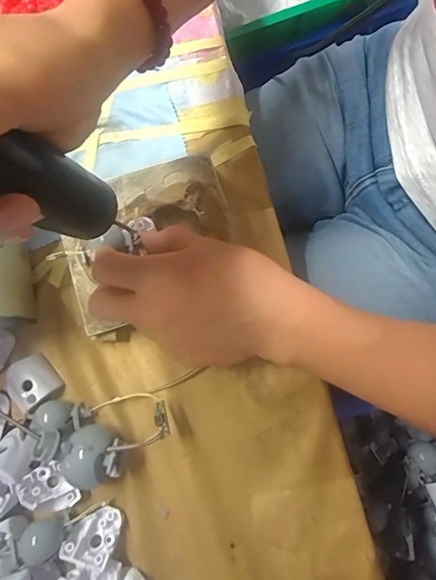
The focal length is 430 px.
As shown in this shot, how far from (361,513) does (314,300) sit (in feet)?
0.562

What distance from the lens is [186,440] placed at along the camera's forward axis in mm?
306

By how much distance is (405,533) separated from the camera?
1.676 feet

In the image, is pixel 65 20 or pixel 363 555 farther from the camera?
pixel 363 555

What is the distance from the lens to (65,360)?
0.316 m

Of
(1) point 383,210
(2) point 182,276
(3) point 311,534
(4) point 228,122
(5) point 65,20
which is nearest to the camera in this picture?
(5) point 65,20

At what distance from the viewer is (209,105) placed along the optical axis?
0.328m

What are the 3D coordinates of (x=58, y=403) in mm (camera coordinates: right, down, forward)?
(-106, 74, 305)

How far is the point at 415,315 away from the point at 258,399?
0.500ft

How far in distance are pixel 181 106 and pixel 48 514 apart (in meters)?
0.304

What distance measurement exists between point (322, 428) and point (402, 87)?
27.4 centimetres

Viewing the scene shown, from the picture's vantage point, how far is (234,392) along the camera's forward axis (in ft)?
1.006

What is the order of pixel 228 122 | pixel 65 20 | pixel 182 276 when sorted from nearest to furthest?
pixel 65 20, pixel 182 276, pixel 228 122

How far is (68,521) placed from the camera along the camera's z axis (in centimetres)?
30.1

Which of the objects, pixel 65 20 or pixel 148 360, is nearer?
pixel 65 20

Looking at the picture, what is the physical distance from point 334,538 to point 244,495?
6.6 cm

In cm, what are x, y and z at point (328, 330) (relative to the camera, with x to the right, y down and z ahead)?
(6.0, 2.0, 22.6)

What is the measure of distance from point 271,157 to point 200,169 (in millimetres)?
98

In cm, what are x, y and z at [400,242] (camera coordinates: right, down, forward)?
(16.3, -4.3, 36.5)

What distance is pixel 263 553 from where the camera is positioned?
0.300 metres

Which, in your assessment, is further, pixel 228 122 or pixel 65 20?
pixel 228 122

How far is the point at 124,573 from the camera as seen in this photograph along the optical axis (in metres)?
0.295

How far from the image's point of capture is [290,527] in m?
0.298
